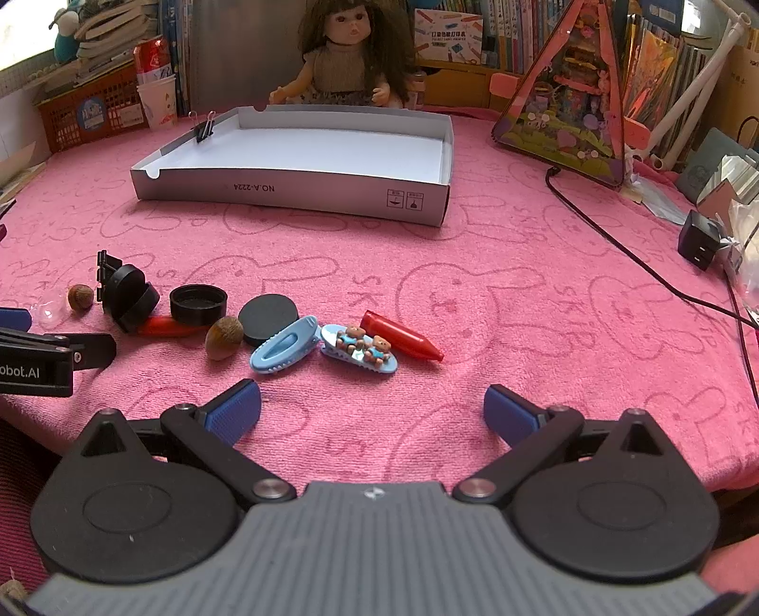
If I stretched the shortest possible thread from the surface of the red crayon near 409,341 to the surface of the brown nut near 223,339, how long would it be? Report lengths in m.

0.060 meters

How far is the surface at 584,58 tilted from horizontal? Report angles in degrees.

78°

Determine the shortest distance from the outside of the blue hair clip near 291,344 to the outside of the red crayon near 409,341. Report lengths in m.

0.024 meters

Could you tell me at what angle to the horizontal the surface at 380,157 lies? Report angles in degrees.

0°

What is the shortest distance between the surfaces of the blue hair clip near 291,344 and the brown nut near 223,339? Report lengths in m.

0.011 meters

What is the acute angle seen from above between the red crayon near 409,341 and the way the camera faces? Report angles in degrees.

63°

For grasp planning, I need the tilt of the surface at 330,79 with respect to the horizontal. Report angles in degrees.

87°

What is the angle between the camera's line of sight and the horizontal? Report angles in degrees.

46°

